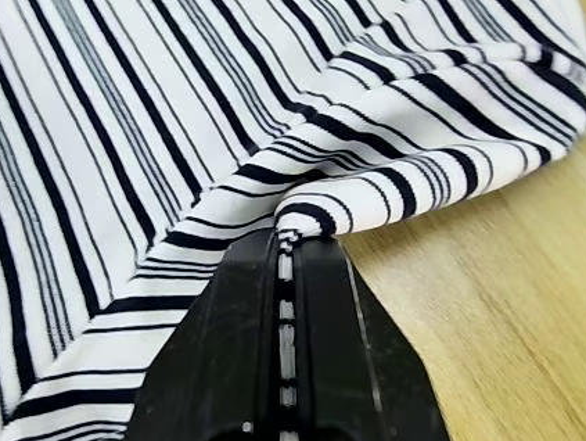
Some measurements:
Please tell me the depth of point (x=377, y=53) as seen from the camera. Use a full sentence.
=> From where the picture was taken, point (x=377, y=53) is about 13.1 cm away.
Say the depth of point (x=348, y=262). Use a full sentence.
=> In this image, the depth of point (x=348, y=262) is roughly 8.1 cm.
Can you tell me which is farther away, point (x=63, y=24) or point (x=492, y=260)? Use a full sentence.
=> Checking point (x=63, y=24) against point (x=492, y=260), the farther from the camera turns out to be point (x=63, y=24).
